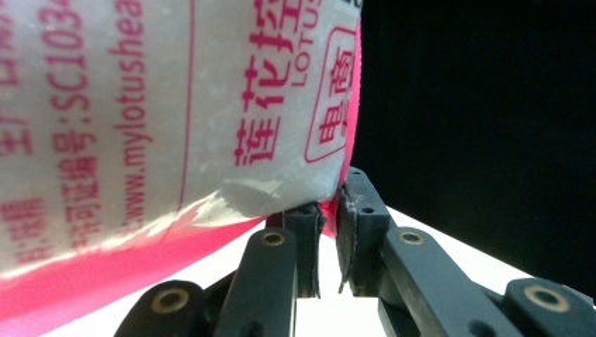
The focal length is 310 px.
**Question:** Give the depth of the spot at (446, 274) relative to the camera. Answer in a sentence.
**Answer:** The distance from the camera to the spot at (446, 274) is 6.1cm.

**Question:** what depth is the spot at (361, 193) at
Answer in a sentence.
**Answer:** The spot at (361, 193) is at a depth of 9.3cm.

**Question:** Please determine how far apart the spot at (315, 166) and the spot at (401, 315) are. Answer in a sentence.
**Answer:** The spot at (401, 315) lies at a distance from the spot at (315, 166) of about 4.3cm.

